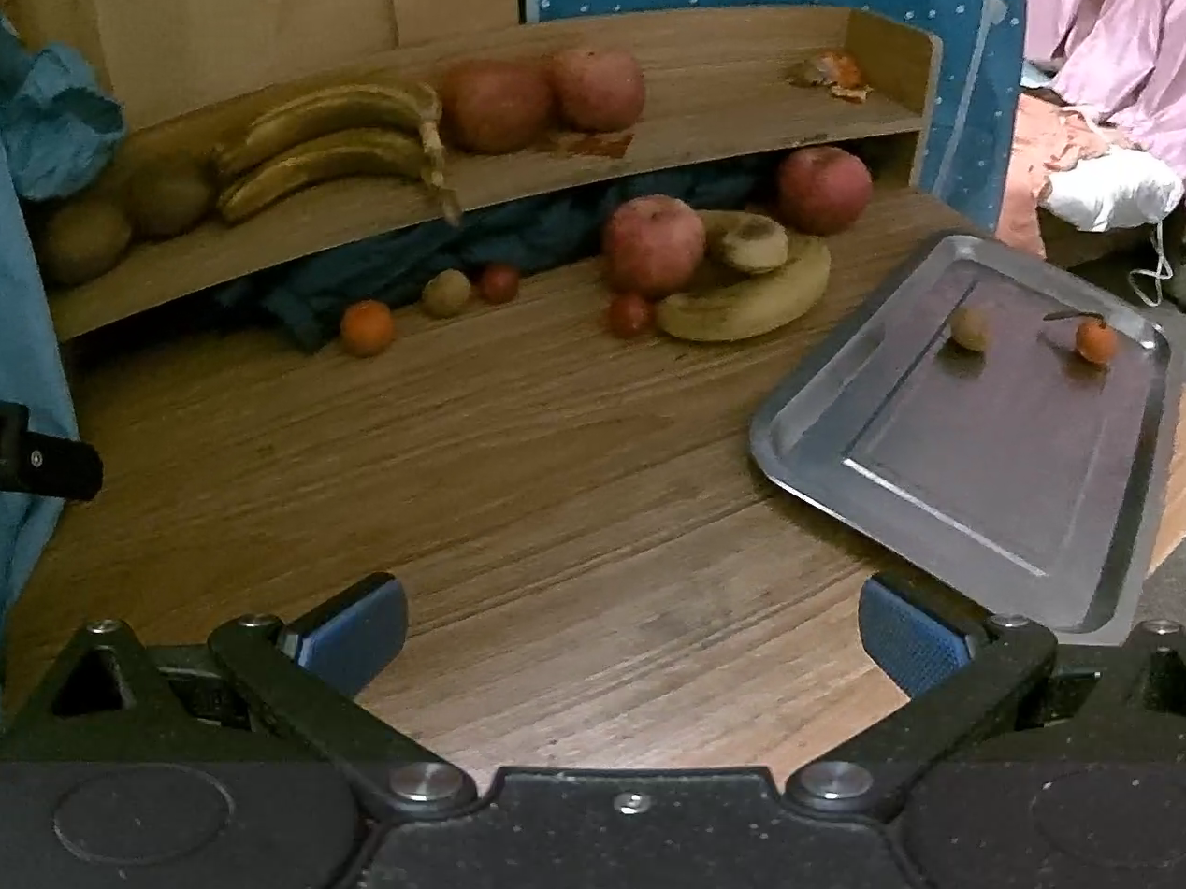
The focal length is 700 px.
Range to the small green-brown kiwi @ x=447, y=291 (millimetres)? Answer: 401mm
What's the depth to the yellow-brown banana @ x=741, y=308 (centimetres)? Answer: 37.4cm
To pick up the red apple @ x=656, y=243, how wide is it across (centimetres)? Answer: 5.9cm
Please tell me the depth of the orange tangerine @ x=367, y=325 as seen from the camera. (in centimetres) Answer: 37.3cm
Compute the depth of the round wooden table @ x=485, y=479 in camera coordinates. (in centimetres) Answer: 32.2cm
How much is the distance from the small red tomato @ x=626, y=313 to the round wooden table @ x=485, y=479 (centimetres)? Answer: 12.6cm
